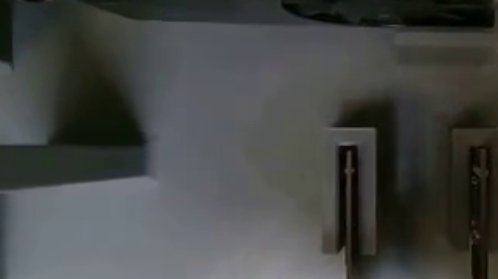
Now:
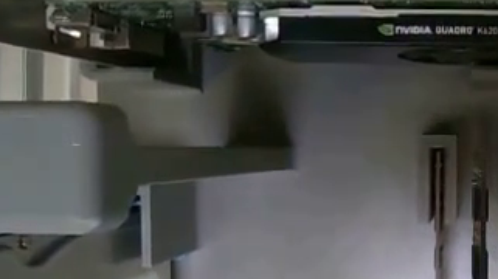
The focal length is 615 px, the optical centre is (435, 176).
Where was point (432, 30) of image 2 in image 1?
out of view
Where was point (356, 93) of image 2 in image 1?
[235, 70]
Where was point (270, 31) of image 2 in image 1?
out of view
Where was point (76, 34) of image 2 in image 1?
out of view
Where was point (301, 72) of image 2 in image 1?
[157, 39]
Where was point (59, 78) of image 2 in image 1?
out of view
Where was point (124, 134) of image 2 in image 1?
out of view
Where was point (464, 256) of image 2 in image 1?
out of view
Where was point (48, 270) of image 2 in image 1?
out of view
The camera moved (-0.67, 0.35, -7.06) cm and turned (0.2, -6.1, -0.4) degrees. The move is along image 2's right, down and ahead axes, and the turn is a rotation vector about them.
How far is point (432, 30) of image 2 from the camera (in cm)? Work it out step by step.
In image 1: out of view, so can't triangulate
Depth ≈ 18.7 cm
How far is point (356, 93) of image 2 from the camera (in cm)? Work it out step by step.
In image 1: (235, 70)
Lens distortion: small
With the camera's turn undone = (235, 70) rotated by (-0.2, 6.1, 0.4) degrees = (306, 74)
Shift in x = 306 - 356 = -50 px
Pixels from centre = 306 - 435 = -129 px
Depth = (focal length × move right - pixels from centre × move ahead) / shift = (615 × (-0.67) - (-129) × (-7.06)) / (-50) = (-412.05 - 910.74) / (-50) = -1322.79 / (-50) = 26.5 cm
